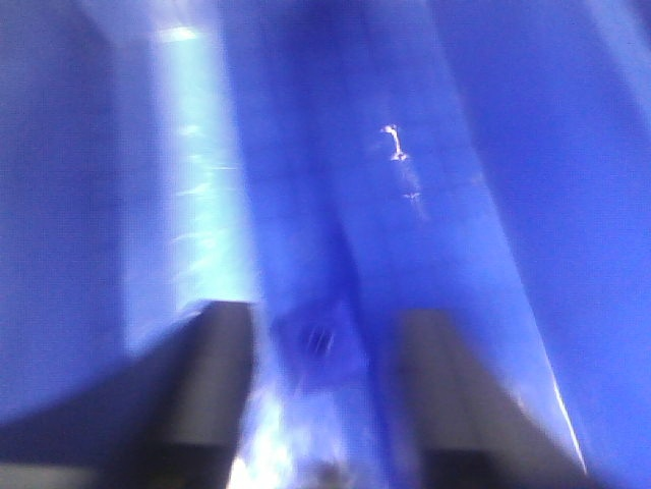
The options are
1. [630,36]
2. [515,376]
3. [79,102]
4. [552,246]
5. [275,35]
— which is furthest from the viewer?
[275,35]

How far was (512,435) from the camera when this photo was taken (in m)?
0.071

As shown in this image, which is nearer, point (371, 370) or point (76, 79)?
point (371, 370)

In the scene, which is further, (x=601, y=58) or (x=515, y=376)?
(x=515, y=376)

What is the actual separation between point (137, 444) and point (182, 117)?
0.386 metres

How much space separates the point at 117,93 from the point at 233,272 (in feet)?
0.619

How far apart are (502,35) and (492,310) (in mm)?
191

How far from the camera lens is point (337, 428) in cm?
33.1

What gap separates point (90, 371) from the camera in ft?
1.082

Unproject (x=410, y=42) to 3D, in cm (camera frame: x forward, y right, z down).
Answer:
(45.0, 8.5, -16.0)

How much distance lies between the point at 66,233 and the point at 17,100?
87 mm

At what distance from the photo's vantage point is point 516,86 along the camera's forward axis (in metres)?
0.338

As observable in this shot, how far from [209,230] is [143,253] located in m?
0.050

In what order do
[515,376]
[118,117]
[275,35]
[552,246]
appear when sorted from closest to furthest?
[552,246] → [515,376] → [118,117] → [275,35]

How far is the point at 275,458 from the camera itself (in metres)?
0.325

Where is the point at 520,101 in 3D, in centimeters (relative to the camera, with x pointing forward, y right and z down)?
(33.5, 13.6, -8.0)

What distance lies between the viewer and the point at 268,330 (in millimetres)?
355

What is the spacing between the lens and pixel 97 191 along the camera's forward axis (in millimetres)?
390

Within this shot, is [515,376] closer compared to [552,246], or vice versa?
[552,246]

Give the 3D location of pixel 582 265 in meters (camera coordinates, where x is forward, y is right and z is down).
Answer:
(0.299, 0.157, 0.026)

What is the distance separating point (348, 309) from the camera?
0.363m

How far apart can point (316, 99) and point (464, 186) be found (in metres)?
0.143

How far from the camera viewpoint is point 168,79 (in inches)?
17.04
